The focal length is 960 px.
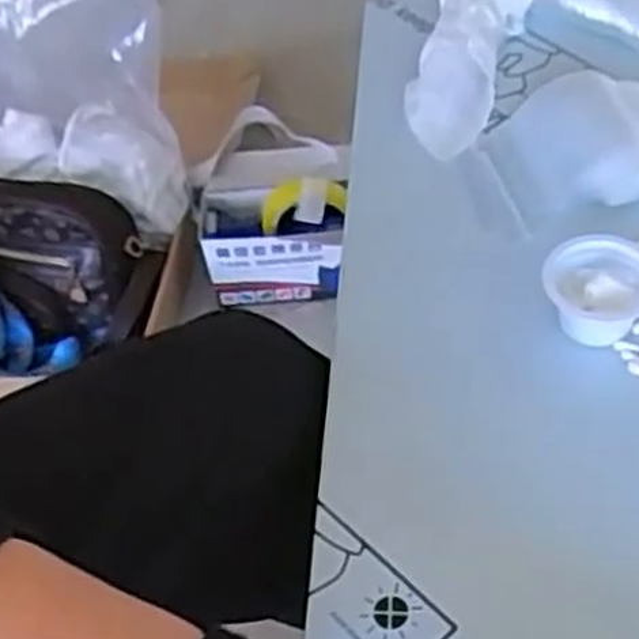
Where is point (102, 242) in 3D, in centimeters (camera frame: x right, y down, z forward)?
(-21.1, -7.1, 102.4)

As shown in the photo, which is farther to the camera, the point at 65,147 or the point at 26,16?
the point at 65,147

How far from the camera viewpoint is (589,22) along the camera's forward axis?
0.60m

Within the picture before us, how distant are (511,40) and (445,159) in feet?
0.36

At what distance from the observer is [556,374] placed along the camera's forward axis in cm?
44.1

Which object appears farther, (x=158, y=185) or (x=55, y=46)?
(x=158, y=185)

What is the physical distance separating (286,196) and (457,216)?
536 millimetres

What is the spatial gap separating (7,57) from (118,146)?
124mm

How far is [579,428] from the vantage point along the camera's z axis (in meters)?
0.42

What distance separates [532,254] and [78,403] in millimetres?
231

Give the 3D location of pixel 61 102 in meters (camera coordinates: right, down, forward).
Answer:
(-0.253, -0.212, 1.065)

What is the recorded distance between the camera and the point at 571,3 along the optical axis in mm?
605

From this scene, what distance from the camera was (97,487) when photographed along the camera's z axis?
1.372 feet

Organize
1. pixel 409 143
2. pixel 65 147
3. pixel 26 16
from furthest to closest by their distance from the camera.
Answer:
pixel 65 147 > pixel 26 16 > pixel 409 143

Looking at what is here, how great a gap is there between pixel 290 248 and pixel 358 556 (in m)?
0.69

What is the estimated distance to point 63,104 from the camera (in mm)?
1067

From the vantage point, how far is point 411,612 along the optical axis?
36.7 cm

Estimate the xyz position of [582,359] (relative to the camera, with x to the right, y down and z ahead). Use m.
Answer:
(0.123, 0.018, 0.440)

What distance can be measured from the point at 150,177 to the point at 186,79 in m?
0.36

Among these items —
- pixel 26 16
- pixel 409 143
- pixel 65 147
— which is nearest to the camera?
pixel 409 143

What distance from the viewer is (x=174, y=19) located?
1.77 m

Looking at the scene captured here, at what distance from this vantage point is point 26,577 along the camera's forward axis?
26.3 centimetres
